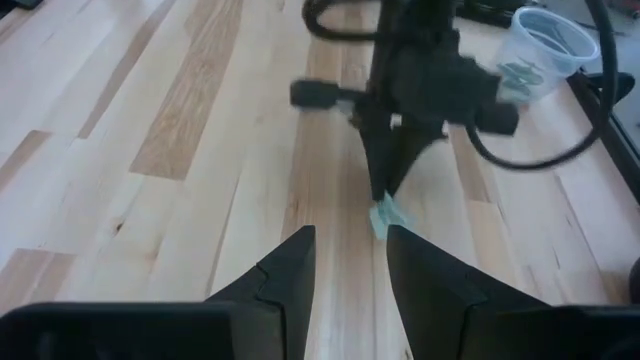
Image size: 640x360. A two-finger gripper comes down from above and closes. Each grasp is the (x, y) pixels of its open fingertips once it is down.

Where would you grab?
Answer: [[563, 145], [584, 162]]

